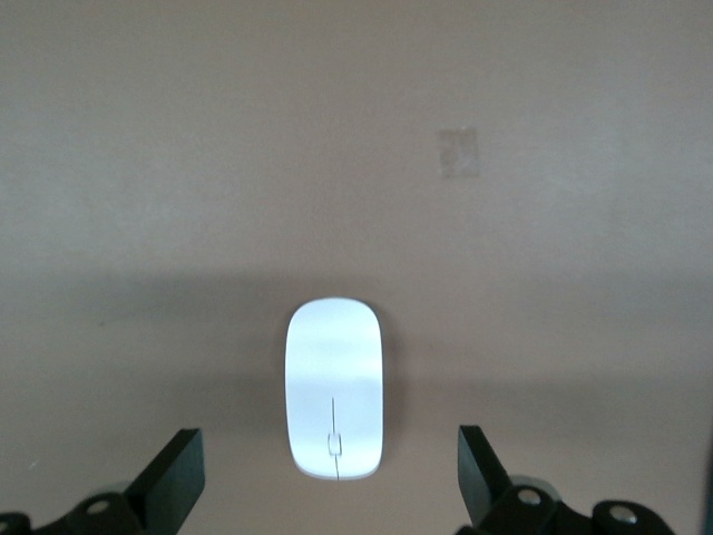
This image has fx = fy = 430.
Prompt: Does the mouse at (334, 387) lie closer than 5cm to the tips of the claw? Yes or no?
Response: no

